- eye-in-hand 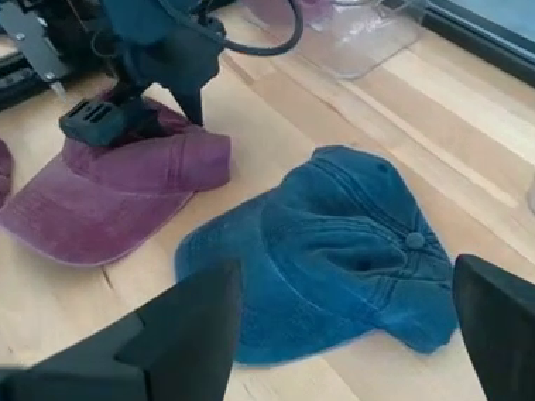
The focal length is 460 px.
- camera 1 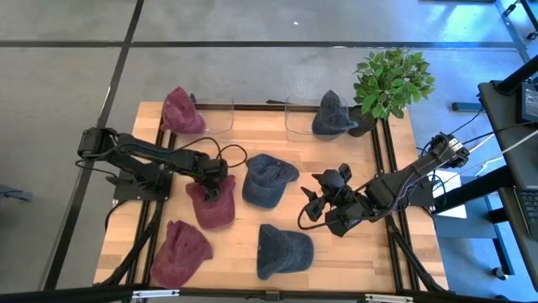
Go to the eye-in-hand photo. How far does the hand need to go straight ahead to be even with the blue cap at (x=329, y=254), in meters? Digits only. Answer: 0.22
